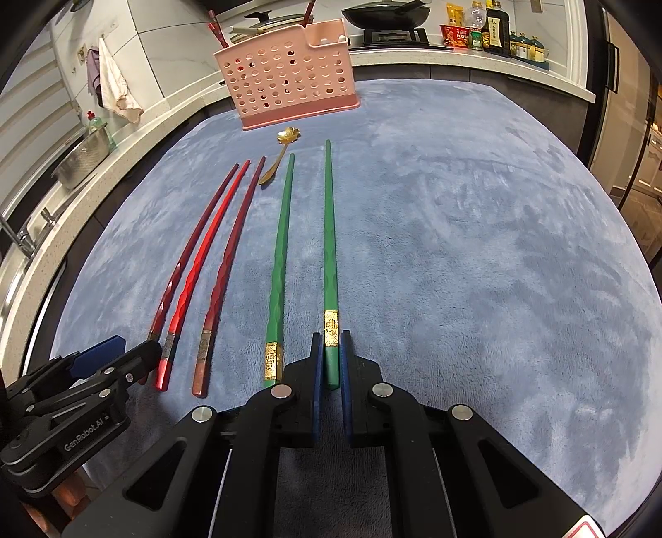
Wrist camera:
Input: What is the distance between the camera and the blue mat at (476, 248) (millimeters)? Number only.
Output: 140
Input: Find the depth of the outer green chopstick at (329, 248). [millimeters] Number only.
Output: 160
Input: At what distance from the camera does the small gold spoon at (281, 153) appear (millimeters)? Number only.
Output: 255
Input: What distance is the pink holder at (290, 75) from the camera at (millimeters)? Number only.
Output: 265
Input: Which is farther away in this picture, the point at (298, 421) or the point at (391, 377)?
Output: point at (391, 377)
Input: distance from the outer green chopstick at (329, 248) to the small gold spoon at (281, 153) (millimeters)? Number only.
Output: 161
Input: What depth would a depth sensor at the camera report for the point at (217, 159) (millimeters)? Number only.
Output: 294
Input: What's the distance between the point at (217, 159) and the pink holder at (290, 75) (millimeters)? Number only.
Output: 155
